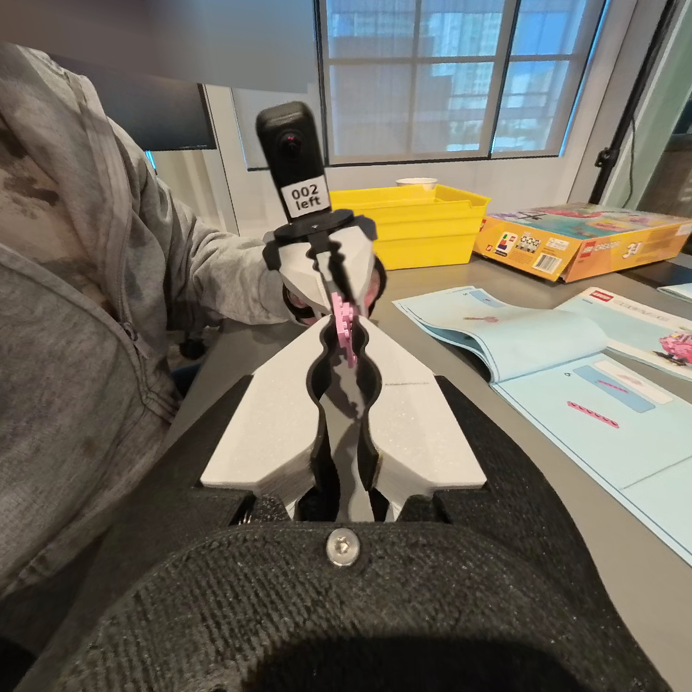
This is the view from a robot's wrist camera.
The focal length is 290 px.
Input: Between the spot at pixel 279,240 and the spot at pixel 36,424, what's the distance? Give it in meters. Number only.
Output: 0.185
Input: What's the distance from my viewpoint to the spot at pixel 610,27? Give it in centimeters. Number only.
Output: 232.7
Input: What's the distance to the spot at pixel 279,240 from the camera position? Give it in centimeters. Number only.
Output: 24.1
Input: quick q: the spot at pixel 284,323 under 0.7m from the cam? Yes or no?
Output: yes
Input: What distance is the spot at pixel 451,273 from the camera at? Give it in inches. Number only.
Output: 18.6
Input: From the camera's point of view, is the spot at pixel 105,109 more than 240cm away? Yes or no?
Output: no
